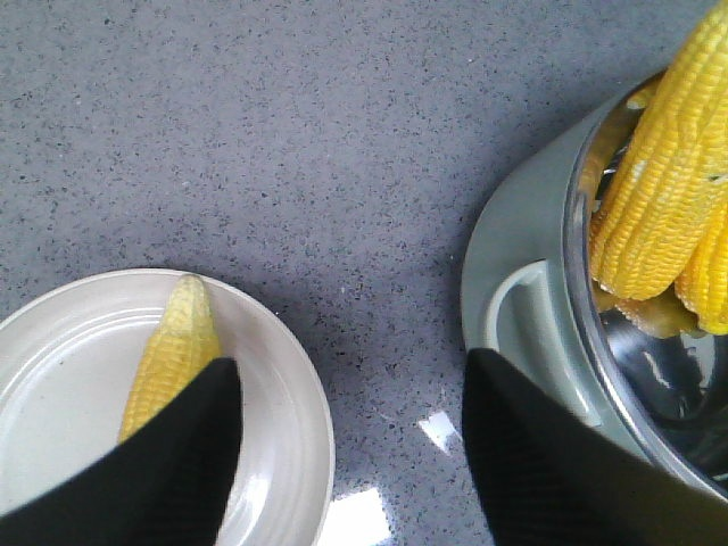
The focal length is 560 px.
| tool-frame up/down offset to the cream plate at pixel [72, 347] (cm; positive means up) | -9.3 |
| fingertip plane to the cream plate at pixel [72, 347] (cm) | 17.3 |
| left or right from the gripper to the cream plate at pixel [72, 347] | left |
